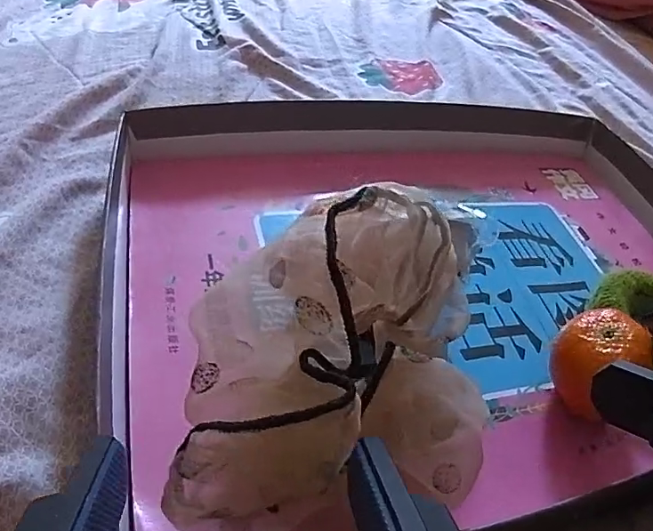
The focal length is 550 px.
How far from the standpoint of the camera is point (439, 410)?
13.0cm

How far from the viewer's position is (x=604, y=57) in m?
0.531

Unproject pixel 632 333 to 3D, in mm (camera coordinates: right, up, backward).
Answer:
(111, -22, -175)

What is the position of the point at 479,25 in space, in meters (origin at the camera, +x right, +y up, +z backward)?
(0.163, 0.246, -0.513)

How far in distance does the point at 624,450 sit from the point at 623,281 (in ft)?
0.245

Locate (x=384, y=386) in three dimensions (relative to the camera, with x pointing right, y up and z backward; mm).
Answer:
(14, -28, -126)

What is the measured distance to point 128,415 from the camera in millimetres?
164

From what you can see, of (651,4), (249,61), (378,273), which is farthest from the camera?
(651,4)

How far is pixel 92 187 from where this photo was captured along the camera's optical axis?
250 mm

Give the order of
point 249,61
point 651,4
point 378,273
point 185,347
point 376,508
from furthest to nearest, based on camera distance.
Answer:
point 651,4
point 249,61
point 185,347
point 378,273
point 376,508

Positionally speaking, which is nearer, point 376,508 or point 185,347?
point 376,508

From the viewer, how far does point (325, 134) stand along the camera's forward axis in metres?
0.293

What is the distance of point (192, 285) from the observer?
0.698 feet

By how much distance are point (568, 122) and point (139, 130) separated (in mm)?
265

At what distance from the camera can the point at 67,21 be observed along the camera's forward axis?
1.301 ft

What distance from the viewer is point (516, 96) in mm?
404

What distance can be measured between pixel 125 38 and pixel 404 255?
34.0cm

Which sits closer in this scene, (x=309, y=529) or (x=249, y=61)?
(x=309, y=529)

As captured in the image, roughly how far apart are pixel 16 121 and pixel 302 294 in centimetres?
25.7

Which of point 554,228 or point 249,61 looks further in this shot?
point 249,61

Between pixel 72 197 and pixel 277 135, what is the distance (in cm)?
11.0

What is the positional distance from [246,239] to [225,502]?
0.458ft

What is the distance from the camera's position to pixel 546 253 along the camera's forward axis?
26.0cm
